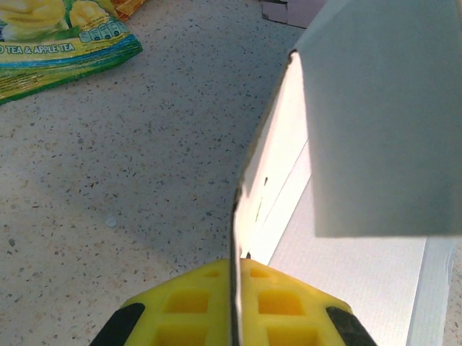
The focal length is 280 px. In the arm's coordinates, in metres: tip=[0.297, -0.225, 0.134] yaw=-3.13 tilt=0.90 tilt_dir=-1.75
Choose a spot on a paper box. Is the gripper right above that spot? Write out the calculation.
Paper box: at (276, 234)
Where the gripper would land: (196, 285)
Gap right in the image ≈ 0.062 m
Gap up in the image ≈ 0.039 m
Image right, in the arm's axes = (cos(yaw), sin(yaw)) = (cos(-3.13), sin(-3.13)) = (-1.000, -0.012)
Image up, in the arm's axes = (-sin(yaw), cos(yaw)) = (0.012, -1.000)
Move = gap right · image right + gap up · image up = 0.062 · (-1.000, -0.012) + 0.039 · (0.012, -1.000) = (-0.062, -0.040) m
Target = tip + move = (0.297, -0.225) + (-0.062, -0.040) = (0.235, -0.265) m
Distance to move = √((-0.062)² + (-0.040)²) = 0.074 m
Lined up (within 0.02 m)? 0.074 ≥ 0.02, so no
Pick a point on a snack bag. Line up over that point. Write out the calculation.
Snack bag: at (56, 42)
Where the gripper would land: (196, 285)
Gap right in the image ≈ -0.124 m
Gap up in the image ≈ 0.176 m
Image right, in the arm's axes = (cos(yaw), sin(yaw)) = (cos(-3.13), sin(-3.13)) = (-1.000, -0.012)
Image up, in the arm's axes = (-sin(yaw), cos(yaw)) = (0.012, -1.000)
Move = gap right · image right + gap up · image up = -0.124 · (-1.000, -0.012) + 0.176 · (0.012, -1.000) = (0.126, -0.175) m
Target = tip + move = (0.297, -0.225) + (0.126, -0.175) = (0.423, -0.400) m
Distance to move = √(0.126² + (-0.175)²) = 0.216 m
Lined up already (within 0.02 m)? 0.216 ≥ 0.02, so no
